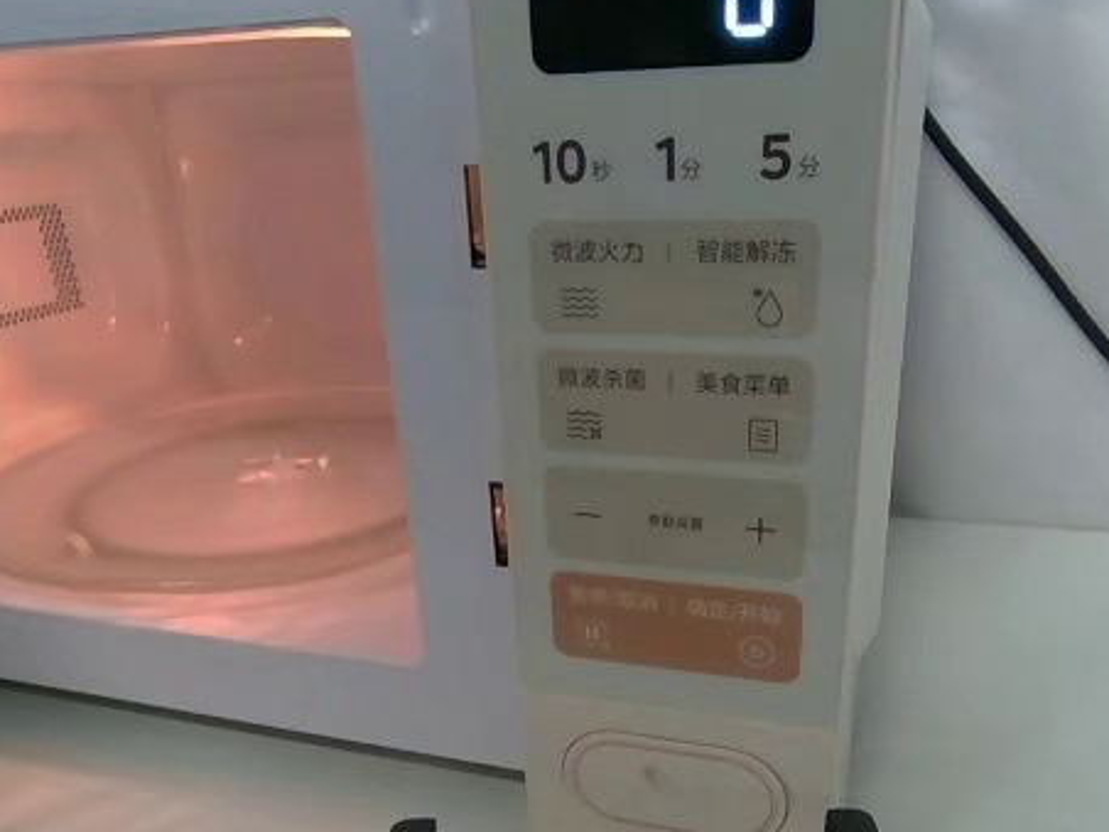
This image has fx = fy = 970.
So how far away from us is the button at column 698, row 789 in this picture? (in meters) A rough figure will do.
0.25
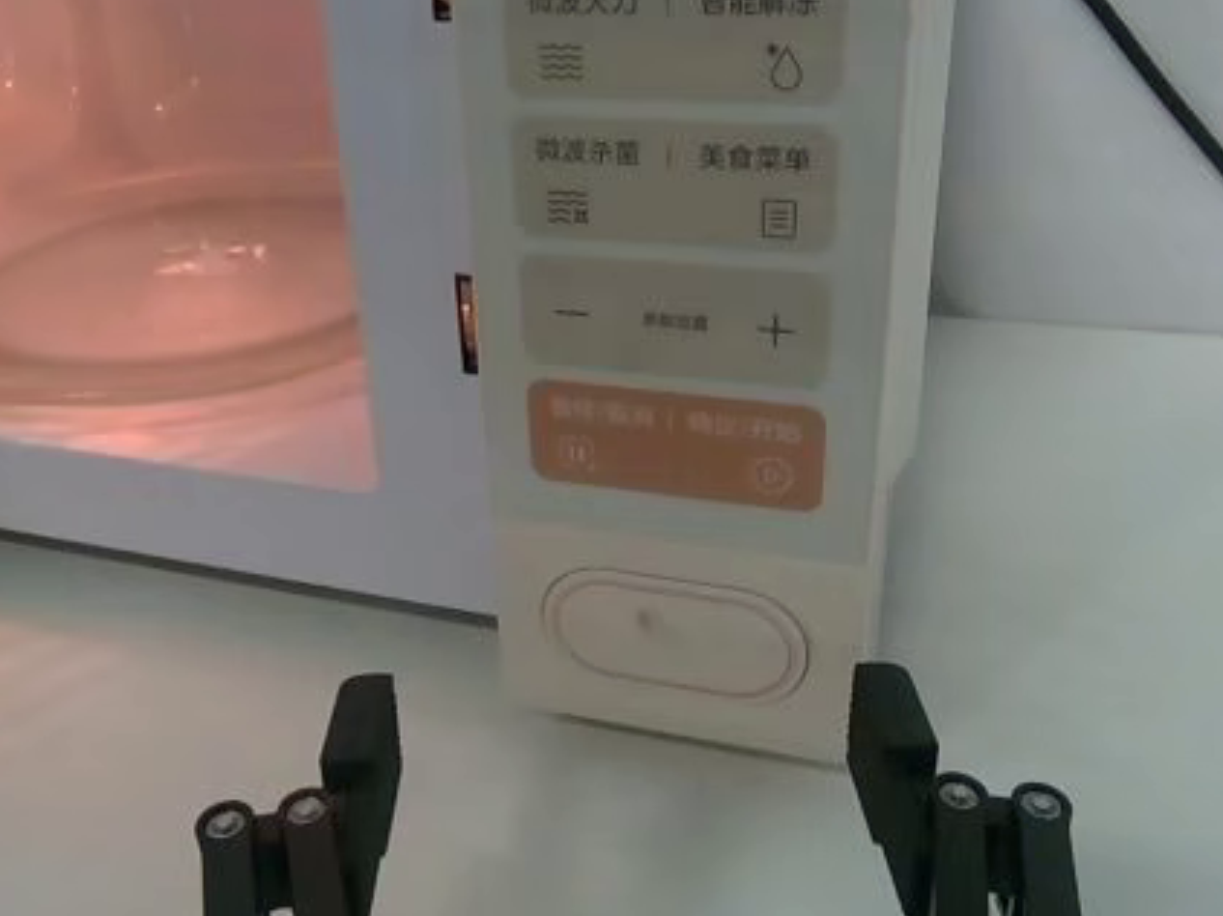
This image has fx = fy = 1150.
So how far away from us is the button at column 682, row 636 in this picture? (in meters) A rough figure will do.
0.25
